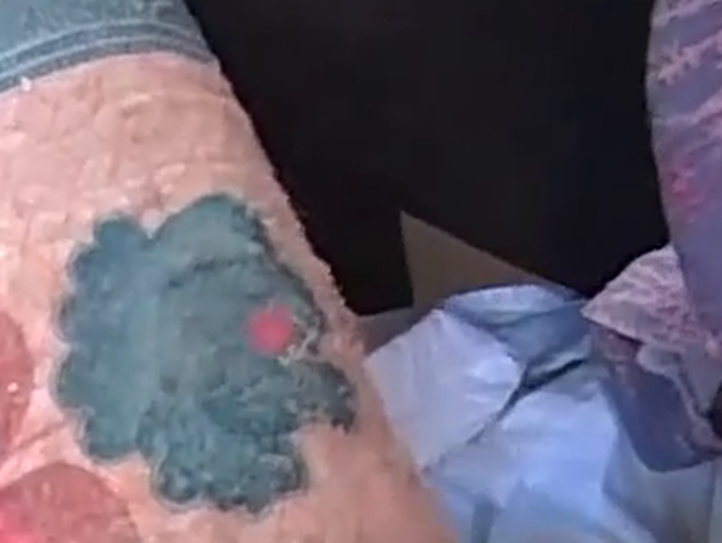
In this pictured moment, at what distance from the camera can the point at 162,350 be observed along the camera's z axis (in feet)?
1.232

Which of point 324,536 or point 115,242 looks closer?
point 324,536

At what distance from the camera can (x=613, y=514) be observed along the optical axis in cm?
53.7

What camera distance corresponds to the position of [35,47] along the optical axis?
1.363 feet

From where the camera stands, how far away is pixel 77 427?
1.208 ft

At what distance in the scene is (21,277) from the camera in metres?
0.387

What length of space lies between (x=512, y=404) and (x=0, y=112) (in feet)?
0.816

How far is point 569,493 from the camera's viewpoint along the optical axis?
534 mm

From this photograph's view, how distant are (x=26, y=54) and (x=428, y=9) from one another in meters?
0.190

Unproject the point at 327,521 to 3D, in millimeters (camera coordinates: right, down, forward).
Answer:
(-9, 67, 357)

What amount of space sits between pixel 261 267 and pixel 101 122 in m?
0.068

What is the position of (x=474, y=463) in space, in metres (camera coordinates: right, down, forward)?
(0.046, 0.078, 0.542)

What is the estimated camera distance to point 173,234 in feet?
1.278

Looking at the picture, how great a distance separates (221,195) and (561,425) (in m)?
0.201

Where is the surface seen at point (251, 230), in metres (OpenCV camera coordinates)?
(-0.033, -0.012, 0.400)

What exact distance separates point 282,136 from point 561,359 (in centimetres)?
15.4

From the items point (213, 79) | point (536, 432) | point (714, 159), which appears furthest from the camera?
point (536, 432)

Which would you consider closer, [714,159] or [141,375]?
[714,159]

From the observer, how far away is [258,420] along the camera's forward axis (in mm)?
366

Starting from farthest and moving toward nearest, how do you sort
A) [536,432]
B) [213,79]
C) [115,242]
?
[536,432]
[213,79]
[115,242]

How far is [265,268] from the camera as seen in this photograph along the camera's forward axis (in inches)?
15.51

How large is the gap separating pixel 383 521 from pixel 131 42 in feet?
0.571

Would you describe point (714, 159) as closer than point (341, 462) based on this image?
Yes
